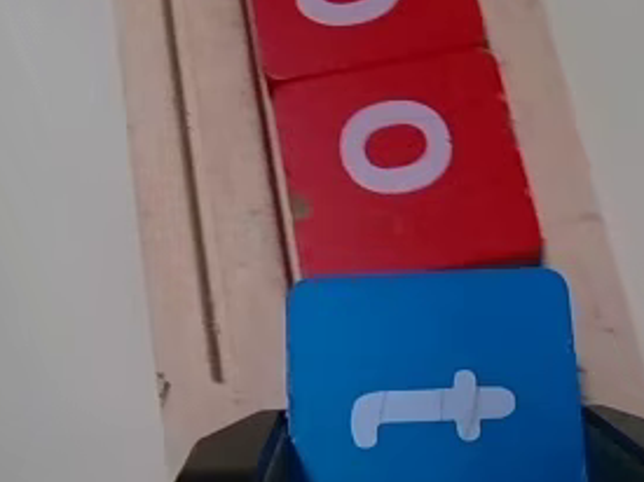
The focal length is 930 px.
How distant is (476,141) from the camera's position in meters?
0.12

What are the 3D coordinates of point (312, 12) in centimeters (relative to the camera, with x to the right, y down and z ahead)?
(-0.1, -2.9, 12.3)

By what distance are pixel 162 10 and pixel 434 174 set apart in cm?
5.4

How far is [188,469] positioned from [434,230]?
1.77 inches

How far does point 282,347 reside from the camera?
0.388ft

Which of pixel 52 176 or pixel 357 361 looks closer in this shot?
pixel 357 361

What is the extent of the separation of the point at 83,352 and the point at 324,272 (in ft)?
0.13

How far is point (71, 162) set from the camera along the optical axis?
0.14 m

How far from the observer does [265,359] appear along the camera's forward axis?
119mm

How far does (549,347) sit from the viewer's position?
0.10 metres

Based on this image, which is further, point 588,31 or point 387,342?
point 588,31

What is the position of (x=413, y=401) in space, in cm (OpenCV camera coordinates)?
(1.0, 1.7, 9.5)

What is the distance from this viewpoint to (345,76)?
0.392ft

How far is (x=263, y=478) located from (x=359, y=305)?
0.03 metres

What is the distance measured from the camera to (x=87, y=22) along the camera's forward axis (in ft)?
0.48

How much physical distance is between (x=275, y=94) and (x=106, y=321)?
0.04 meters

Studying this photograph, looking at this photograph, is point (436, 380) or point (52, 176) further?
point (52, 176)

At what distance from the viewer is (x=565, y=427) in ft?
0.31

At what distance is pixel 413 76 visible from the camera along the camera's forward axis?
0.12 meters

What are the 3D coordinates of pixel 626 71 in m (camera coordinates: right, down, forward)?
(0.043, -0.024, 0.134)

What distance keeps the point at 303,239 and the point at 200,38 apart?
0.140ft
